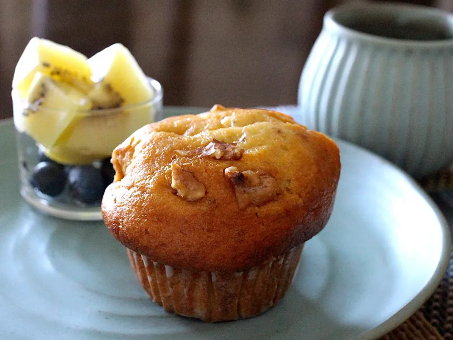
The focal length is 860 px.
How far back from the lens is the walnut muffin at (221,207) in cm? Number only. 28.7
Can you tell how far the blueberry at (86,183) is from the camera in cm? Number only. 35.6
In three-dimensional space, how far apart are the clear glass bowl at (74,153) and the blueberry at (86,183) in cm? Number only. 1.4
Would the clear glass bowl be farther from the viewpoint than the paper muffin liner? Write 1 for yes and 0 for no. 1
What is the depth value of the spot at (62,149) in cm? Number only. 35.5
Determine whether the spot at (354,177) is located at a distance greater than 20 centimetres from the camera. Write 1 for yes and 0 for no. 1
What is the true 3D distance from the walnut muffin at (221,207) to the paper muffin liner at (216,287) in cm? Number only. 3.0
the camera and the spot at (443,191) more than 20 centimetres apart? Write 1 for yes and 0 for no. 1
